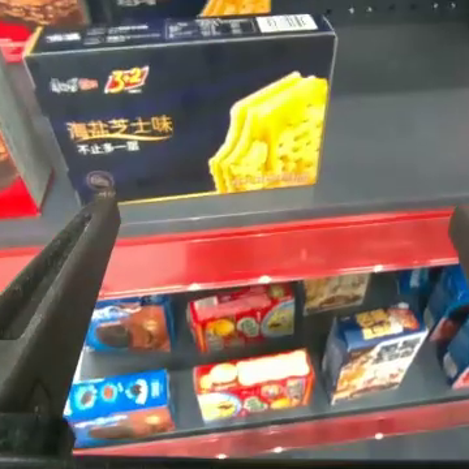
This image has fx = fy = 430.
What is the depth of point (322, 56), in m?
0.217
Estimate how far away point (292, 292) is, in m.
0.568
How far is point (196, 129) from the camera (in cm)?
23.9
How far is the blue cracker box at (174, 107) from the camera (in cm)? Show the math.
Physical size ≈ 15.1 cm
Edges: (50, 118), (327, 95)
Size in pixels = sqrt((327 - 50)^2 + (118 - 95)^2) = 278 px
Distance = focal length * physical size / size in pixels = 430 * 15.1 / 278 = 23.4 cm
